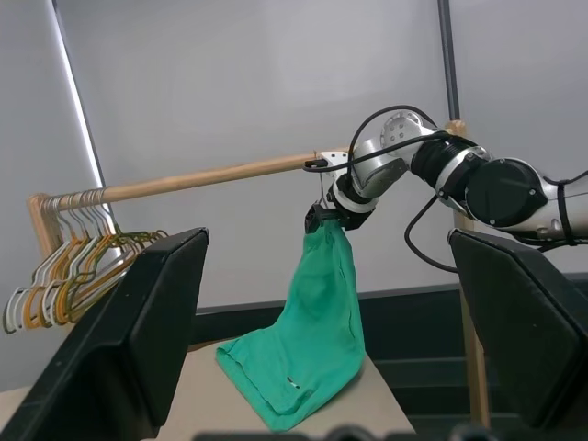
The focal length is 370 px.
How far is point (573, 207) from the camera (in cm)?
30.9
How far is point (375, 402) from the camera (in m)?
0.440
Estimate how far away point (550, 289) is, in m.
0.067
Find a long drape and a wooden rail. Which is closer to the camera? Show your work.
Long drape: pixel (317, 322), depth ≈ 60.0 cm
Wooden rail: pixel (221, 172), depth ≈ 66.4 cm
Compare the depths: 60.0 < 66.4
Closer to the camera: long drape
